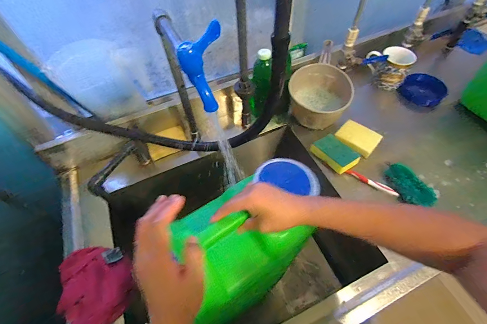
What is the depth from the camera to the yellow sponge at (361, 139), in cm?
69.5
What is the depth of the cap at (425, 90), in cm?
79.6
